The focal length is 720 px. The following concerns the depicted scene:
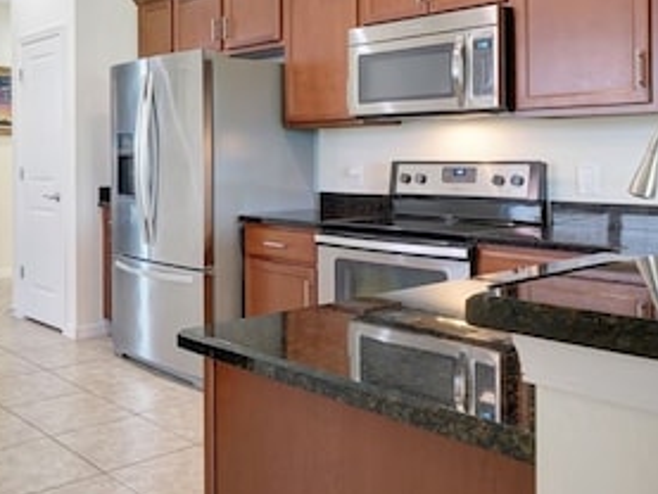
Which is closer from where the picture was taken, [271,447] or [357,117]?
[271,447]

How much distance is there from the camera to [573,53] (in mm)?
2938

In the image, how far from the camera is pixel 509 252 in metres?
2.83

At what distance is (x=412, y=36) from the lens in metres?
3.31

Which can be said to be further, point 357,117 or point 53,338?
point 53,338

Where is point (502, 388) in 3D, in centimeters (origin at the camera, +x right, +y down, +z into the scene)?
(20, 17, 97)

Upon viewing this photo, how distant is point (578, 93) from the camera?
295 centimetres

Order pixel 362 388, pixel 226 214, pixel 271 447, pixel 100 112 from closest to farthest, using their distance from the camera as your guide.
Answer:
pixel 362 388 < pixel 271 447 < pixel 226 214 < pixel 100 112

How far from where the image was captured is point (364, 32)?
11.4 feet

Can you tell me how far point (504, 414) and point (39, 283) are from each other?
452 centimetres

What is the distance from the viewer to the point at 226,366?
1230 millimetres

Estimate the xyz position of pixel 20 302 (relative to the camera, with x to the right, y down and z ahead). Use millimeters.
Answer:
(-2245, 422, 5016)

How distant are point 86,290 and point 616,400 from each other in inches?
168

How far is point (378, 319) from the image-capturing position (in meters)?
1.30

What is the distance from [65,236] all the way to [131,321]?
89 centimetres

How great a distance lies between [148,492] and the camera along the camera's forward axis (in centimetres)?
257

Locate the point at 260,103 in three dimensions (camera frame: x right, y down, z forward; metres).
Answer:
(-0.38, -0.77, 3.83)

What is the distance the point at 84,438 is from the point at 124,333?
123 cm

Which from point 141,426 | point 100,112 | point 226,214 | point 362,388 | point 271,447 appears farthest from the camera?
point 100,112

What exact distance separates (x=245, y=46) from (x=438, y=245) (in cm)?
178

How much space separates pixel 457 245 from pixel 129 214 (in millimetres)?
1986

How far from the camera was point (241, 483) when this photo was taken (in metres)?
1.22
